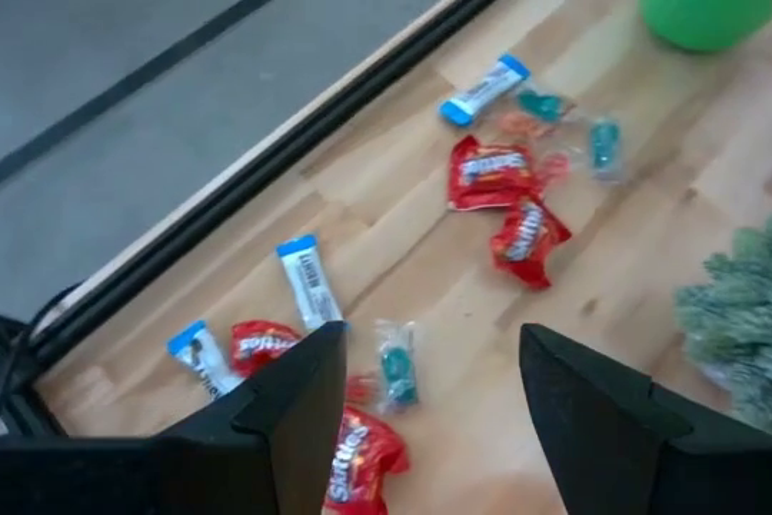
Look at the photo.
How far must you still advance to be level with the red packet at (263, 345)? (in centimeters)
~20.6 centimeters
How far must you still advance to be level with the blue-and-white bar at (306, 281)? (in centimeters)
~25.5 centimeters
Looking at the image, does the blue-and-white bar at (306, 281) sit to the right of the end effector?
No
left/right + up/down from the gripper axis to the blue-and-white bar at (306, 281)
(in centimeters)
8.2 centimeters to the left; 8.9 centimeters down
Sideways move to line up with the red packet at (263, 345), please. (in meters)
0.107 meters to the left
